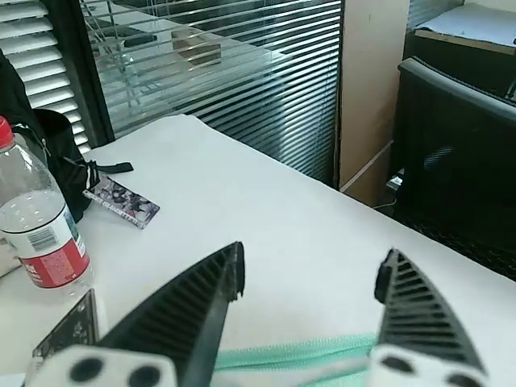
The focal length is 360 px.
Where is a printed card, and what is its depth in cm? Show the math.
Location: (121, 201)
Edge pixels: (96, 185), (152, 218)
Span in the image = sqrt((152 - 96)**2 + (218 - 185)**2) = 65 px
Real span ~ 9.4 cm
Distance from the camera = focal length * real span / span in the image = 360 * 9.4 / 65 = 52.1 cm
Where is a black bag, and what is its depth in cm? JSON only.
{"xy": [56, 153], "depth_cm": 45.9}
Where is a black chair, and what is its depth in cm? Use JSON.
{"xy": [459, 145], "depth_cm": 54.1}
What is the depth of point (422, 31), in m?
1.346
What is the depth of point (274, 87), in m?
1.026
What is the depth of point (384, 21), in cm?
114.4
